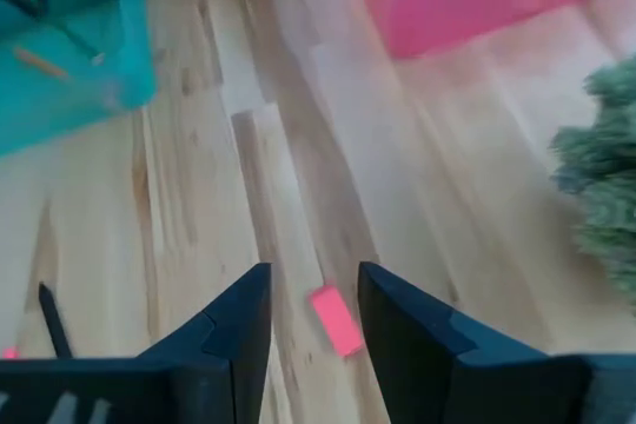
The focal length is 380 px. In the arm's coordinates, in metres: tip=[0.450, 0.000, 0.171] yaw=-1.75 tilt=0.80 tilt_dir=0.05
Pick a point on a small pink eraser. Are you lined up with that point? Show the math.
Small pink eraser: pixel (335, 320)
Where the gripper would land if lowered straight down: (356, 339)
Error right in the picture ≈ -0.014 m
Error up in the picture ≈ 0.013 m
Picture right, in the arm's axes = (cos(yaw), sin(yaw)) = (cos(-1.75), sin(-1.75)) = (-0.178, -0.984)
Picture up, in the arm's axes = (-sin(yaw), cos(yaw)) = (0.984, -0.178)
Move = error right × picture right + error up × picture up = -0.014 × (-0.178, -0.984) + 0.013 × (0.984, -0.178) = (0.015, 0.011) m
New position = tip + move = (0.450, 0.000) + (0.015, 0.011) = (0.465, 0.011) m
Distance to move = √(0.015² + 0.011²) = 0.019 m
Lined up (within 0.02 m)? 0.019 < 0.02, so yes
